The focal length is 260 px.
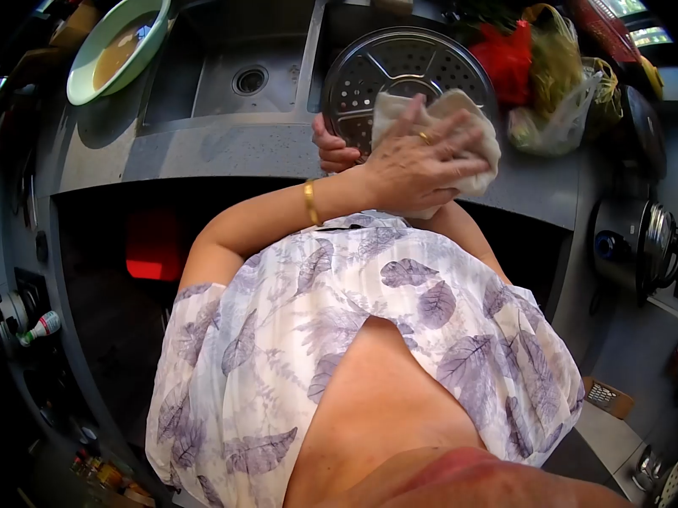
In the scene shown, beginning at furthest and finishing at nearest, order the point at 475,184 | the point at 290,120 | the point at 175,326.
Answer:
1. the point at 290,120
2. the point at 475,184
3. the point at 175,326

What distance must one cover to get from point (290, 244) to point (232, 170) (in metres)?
0.295

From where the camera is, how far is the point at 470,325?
17.7 cm

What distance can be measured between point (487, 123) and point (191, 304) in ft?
1.221

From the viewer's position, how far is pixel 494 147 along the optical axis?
24.6cm

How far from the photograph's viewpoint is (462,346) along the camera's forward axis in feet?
0.539

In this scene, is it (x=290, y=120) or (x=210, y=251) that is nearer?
(x=210, y=251)

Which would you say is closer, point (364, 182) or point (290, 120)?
point (364, 182)

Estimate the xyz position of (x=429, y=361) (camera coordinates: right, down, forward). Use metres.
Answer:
(0.064, 0.075, 0.164)

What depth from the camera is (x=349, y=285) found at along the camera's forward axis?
21.9 centimetres

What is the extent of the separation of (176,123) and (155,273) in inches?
24.04

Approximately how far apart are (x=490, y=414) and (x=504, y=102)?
1.867ft

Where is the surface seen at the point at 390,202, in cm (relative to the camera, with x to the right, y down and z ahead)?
(5.7, -5.8, 28.6)

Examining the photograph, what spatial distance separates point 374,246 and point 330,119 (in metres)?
0.170

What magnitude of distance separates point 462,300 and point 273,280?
0.539 feet

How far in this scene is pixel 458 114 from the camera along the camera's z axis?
0.241 metres

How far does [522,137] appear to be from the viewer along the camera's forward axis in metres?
0.400

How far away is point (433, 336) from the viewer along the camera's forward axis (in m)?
0.181

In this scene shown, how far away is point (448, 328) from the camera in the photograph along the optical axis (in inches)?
7.15

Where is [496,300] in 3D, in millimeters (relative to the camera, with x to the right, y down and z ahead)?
(146, 41, 209)

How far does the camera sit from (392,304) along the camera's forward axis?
0.633 ft

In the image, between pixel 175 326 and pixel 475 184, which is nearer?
pixel 175 326

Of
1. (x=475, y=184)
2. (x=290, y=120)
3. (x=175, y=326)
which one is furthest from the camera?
(x=290, y=120)
